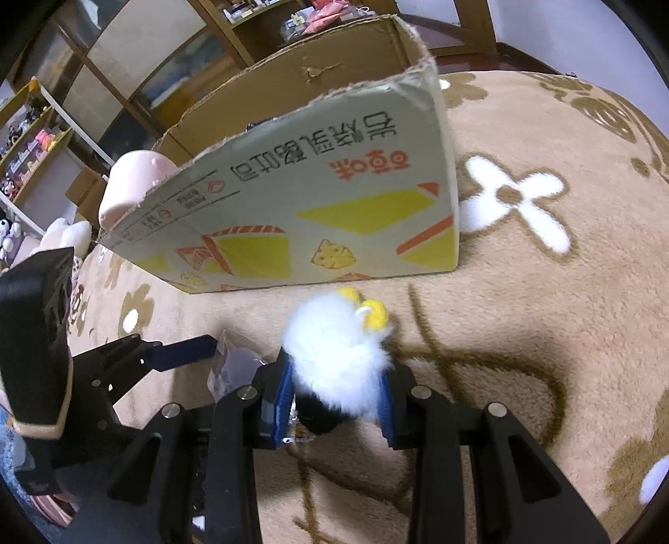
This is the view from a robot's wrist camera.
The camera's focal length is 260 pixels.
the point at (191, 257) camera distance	0.148 metres
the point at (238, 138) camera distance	0.067 metres
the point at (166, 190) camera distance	0.088 metres
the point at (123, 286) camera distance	0.326 metres
